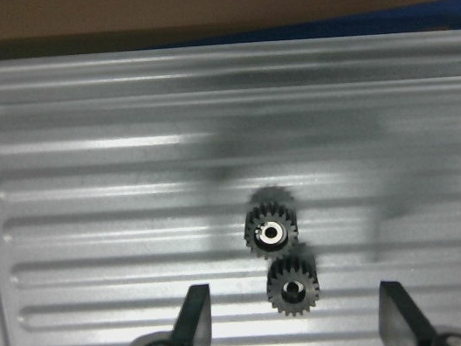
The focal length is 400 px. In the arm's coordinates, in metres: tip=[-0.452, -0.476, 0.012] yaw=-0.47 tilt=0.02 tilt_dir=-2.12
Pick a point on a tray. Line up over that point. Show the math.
Tray: at (244, 60)
Where the gripper would land: (294, 304)
Error right in the picture: about -0.017 m
Error up in the picture: about 0.096 m
Picture right, in the arm's axes = (cos(yaw), sin(yaw)) = (cos(-0.47), sin(-0.47)) = (0.892, -0.453)
Picture up, in the arm's axes = (-sin(yaw), cos(yaw)) = (0.453, 0.892)
Move = error right * picture right + error up * picture up = -0.017 * (0.892, -0.453) + 0.096 * (0.453, 0.892) = (0.028, 0.093) m
Goal = tip + move = (-0.452, -0.476) + (0.028, 0.093) = (-0.424, -0.383) m
Length of the move = sqrt(0.028^2 + 0.093^2) = 0.097 m
Already lined up (within 0.02 m)? 0.097 >= 0.02, so no
